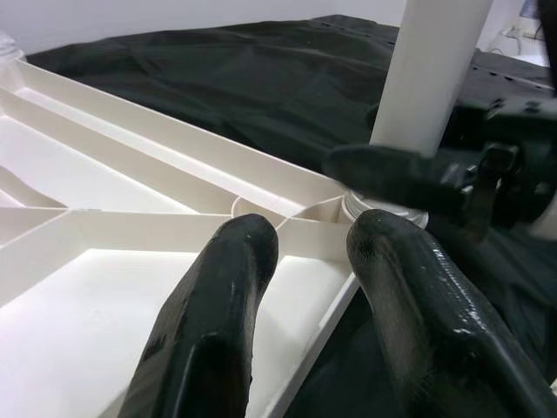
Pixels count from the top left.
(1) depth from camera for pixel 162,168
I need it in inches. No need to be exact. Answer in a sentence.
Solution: The camera sees pixel 162,168 at a depth of 10 inches.
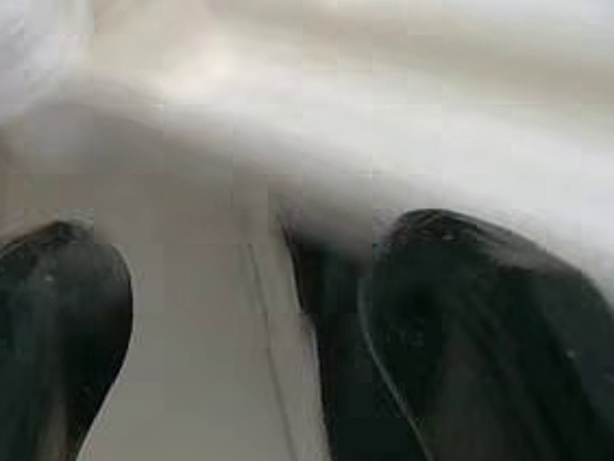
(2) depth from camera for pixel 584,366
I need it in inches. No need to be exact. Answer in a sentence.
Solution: The camera sees pixel 584,366 at a depth of 3 inches.
